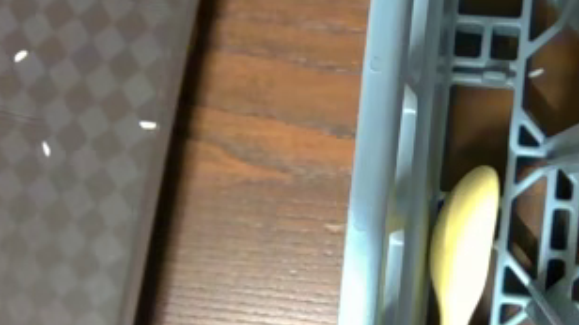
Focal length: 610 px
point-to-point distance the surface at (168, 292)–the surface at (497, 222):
5.6 inches
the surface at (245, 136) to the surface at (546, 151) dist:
4.8 inches
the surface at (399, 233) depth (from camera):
6.6 inches
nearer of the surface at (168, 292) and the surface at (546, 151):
the surface at (546, 151)
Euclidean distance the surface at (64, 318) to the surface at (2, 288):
1.3 inches
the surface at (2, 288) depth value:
11.4 inches
